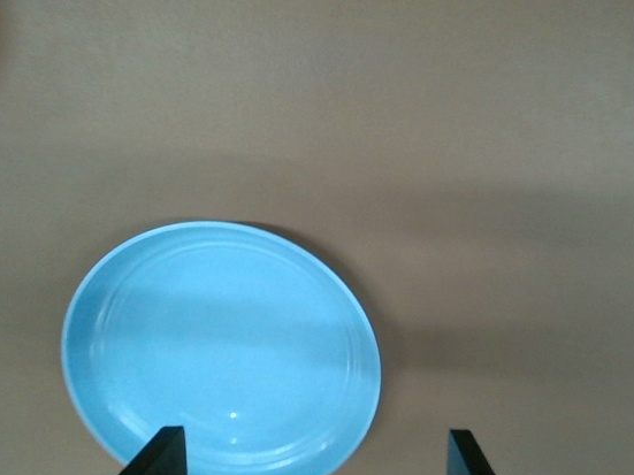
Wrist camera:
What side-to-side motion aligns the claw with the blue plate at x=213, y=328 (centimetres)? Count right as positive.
-7.7
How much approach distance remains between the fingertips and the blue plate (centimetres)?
12.8
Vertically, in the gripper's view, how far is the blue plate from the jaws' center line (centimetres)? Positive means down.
-1.2
